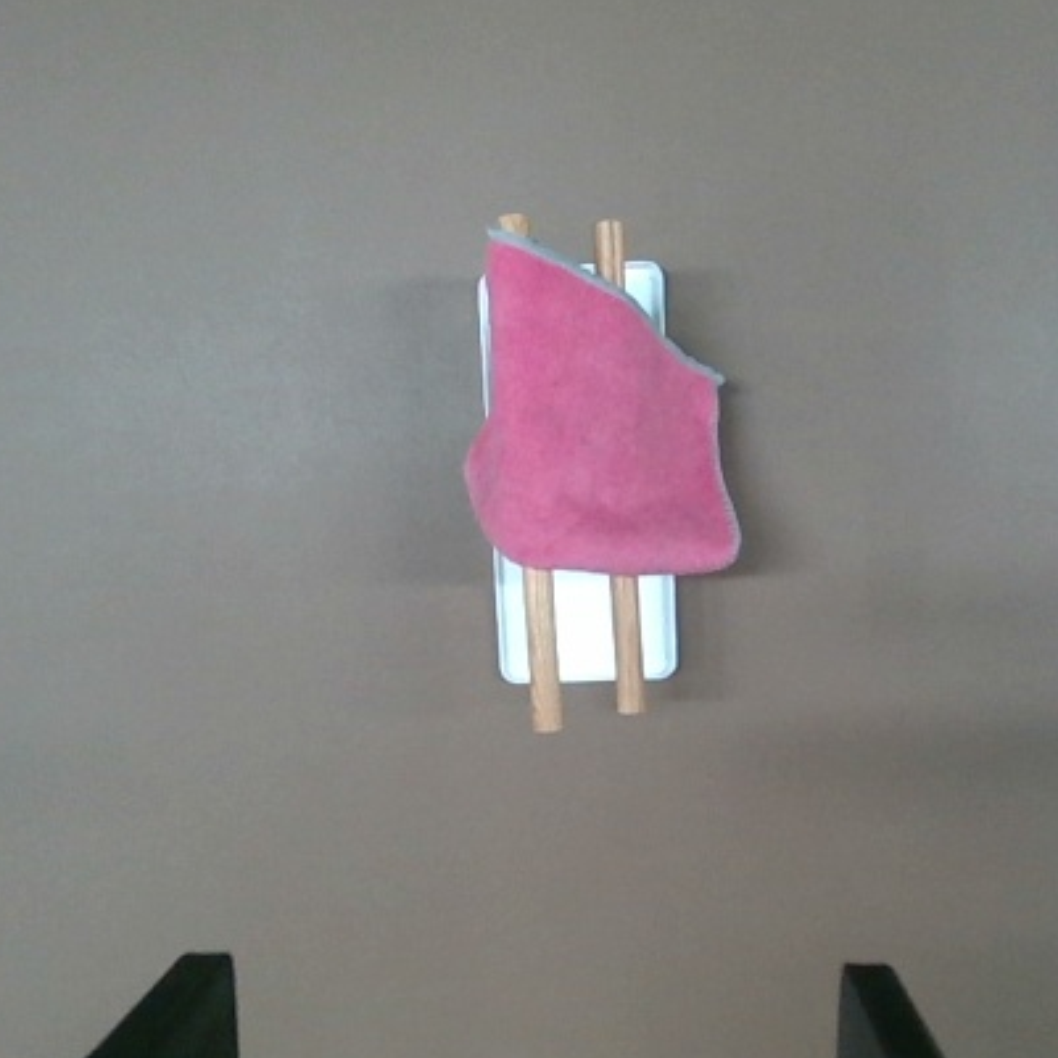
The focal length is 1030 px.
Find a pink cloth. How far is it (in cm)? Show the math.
Position in the image: (592, 460)
Edge pixels: (595, 572), (622, 291)
Apparent size = √((622 − 595)² + (572 − 291)²) = 282 px
True size ≈ 13.4 cm
Distance = focal length × true size / apparent size = 1030 × 13.4 / 282 = 48.9 cm
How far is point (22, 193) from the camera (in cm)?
59.6
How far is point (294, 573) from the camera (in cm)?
62.0
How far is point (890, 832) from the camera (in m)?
0.63
